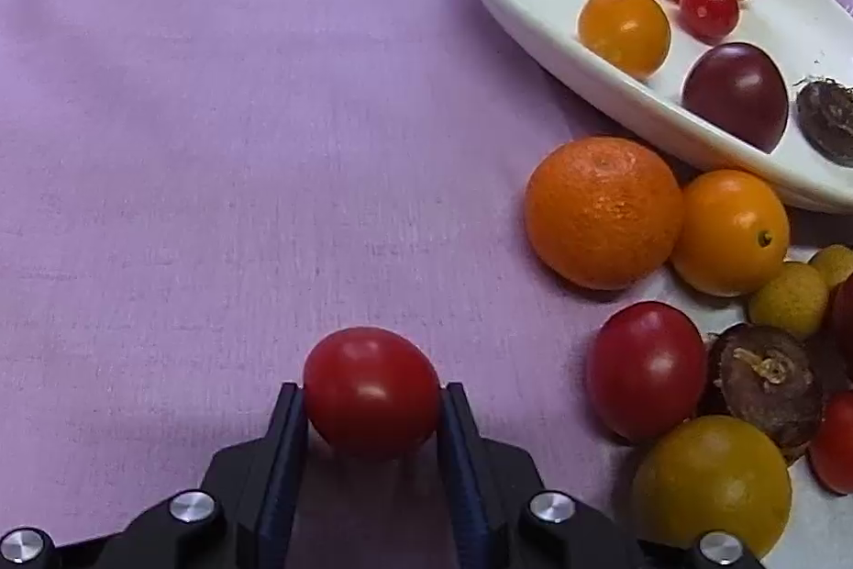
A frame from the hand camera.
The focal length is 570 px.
Input: Which sideways nudge to the dark rough fruit at 838,124 is the risky one with the tomato at 370,385 nearby, right or left from the camera's view?
Output: Left.
Input: After a horizontal mirror of the image, is the dark rough fruit at 838,124 found to the left or right of the tomato at 370,385?
Output: Left.
Input: If you swept your eyes up from the bottom edge of the picture, which of the tomato at 370,385 or the dark rough fruit at 838,124 would you come to first?
Output: The tomato.
